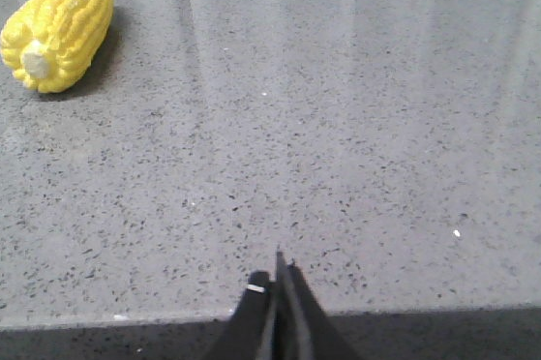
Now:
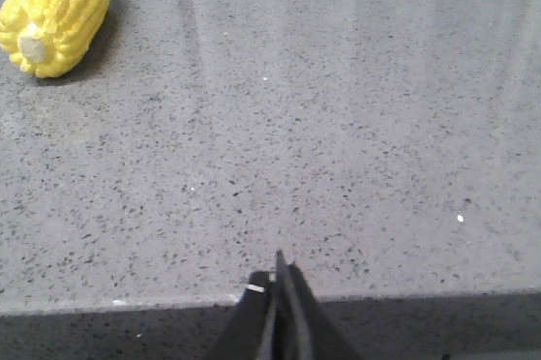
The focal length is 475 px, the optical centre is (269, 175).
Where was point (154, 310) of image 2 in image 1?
[154, 324]
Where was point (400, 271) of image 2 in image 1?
[397, 286]
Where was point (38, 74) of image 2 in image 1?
[40, 89]
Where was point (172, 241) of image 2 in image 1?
[173, 256]
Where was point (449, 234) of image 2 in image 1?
[446, 249]
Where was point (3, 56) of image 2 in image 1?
[6, 71]
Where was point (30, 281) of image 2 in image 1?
[32, 296]
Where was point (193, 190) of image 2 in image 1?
[193, 204]
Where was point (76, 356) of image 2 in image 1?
out of view
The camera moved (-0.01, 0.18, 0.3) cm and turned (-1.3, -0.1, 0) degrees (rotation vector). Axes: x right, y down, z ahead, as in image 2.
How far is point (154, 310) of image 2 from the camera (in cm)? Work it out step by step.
Same point in image 1: (154, 324)
Lens distortion: small
With the camera's turn undone = (154, 324) rotated by (1.3, 0.1, 0) degrees = (156, 312)
Parallax in x = 156 - 154 = 2 px, too small to triangulate
Depth by eye ~ 16.4 cm
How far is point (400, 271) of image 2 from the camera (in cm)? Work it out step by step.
Same point in image 1: (397, 286)
Lens distortion: small
With the camera's turn undone = (397, 286) rotated by (1.3, 0.1, 0) degrees = (397, 275)
Parallax in y = 275 - 271 = 4 px, too small to triangulate
Depth by eye ~ 17.1 cm
